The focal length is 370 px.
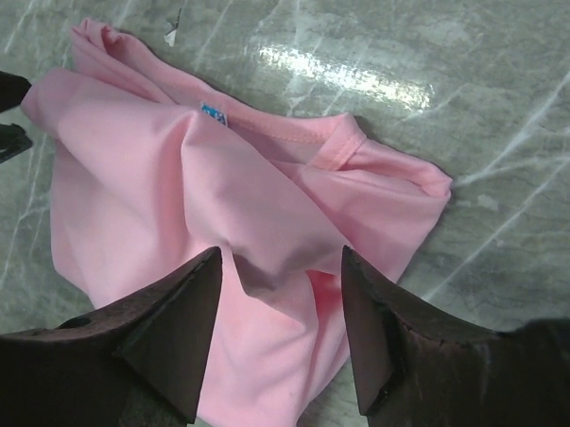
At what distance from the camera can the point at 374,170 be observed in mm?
171

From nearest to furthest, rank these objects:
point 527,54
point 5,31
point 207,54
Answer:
point 527,54
point 207,54
point 5,31

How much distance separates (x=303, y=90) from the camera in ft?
0.631

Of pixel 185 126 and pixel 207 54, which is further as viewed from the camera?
pixel 207 54

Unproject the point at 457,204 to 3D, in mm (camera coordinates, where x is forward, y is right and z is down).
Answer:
(165, 78, -4)

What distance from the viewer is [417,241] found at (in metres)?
0.170

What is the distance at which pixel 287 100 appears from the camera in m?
0.198

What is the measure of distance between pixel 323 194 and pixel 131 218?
0.381ft

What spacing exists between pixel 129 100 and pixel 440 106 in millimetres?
157

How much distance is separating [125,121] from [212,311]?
0.377ft

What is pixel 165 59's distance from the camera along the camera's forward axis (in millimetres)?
235

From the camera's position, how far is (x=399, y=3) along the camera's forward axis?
0.534 feet

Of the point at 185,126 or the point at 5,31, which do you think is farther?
the point at 5,31

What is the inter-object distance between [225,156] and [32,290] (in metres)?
0.322

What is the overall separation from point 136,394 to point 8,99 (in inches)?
9.13

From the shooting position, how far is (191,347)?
10.5 cm

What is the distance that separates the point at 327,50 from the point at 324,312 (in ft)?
0.425

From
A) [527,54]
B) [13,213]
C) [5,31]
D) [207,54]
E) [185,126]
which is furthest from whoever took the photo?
[13,213]

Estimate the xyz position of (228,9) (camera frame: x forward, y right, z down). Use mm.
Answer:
(206, -32, -114)

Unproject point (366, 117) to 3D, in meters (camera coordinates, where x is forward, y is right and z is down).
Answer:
(0.179, 0.039, -0.047)

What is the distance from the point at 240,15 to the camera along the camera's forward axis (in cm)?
20.3

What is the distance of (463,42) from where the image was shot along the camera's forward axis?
15.3 cm

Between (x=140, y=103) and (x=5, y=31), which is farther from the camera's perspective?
(x=5, y=31)
